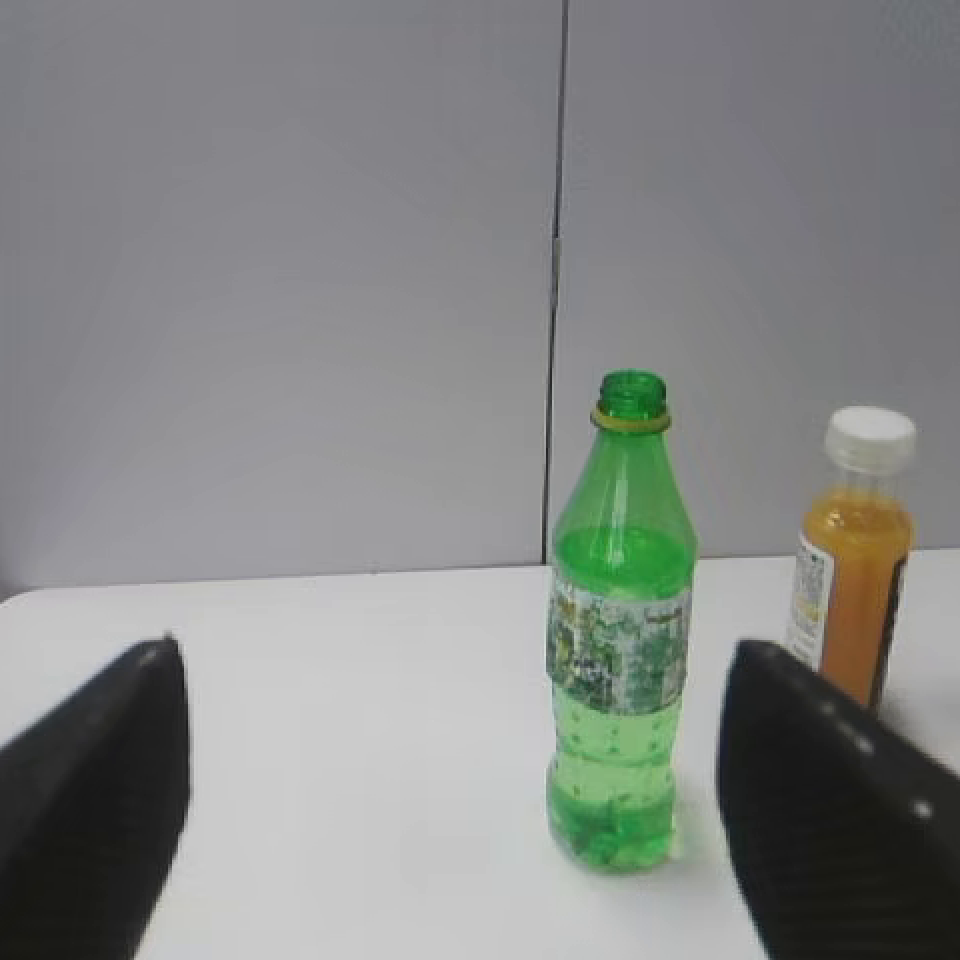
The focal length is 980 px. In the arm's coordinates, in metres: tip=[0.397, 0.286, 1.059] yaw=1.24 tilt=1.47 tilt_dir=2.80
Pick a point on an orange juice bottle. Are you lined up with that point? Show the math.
Orange juice bottle: at (857, 531)
Going straight down, the gripper lands: below the image
Offset right in the image ~ 0.216 m
Offset up in the image ~ 0.310 m
Image right, in the arm's axes = (cos(yaw), sin(yaw)) = (cos(1.24), sin(1.24)) = (0.325, 0.946)
Image up, in the arm's axes = (-sin(yaw), cos(yaw)) = (-0.946, 0.325)
Move = offset right * image right + offset up * image up = 0.216 * (0.325, 0.946) + 0.310 * (-0.946, 0.325) = (-0.223, 0.305) m
New position = tip + move = (0.397, 0.286) + (-0.223, 0.305) = (0.174, 0.591) m
Distance to move = sqrt((-0.223)**2 + 0.305**2) = 0.378 m
Lined up (within 0.02 m)? 0.378 >= 0.02, so no
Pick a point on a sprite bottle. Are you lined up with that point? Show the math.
Sprite bottle: at (625, 549)
Going straight down, the gripper lands: below the image
Offset right in the image ~ 0.087 m
Offset up in the image ~ 0.238 m
Image right, in the arm's axes = (cos(yaw), sin(yaw)) = (cos(1.24), sin(1.24)) = (0.325, 0.946)
Image up, in the arm's axes = (-sin(yaw), cos(yaw)) = (-0.946, 0.325)
Move = offset right * image right + offset up * image up = 0.087 * (0.325, 0.946) + 0.238 * (-0.946, 0.325) = (-0.197, 0.160) m
New position = tip + move = (0.397, 0.286) + (-0.197, 0.160) = (0.200, 0.446) m
Distance to move = sqrt((-0.197)**2 + 0.160**2) = 0.254 m
Lined up (within 0.02 m)? 0.254 >= 0.02, so no
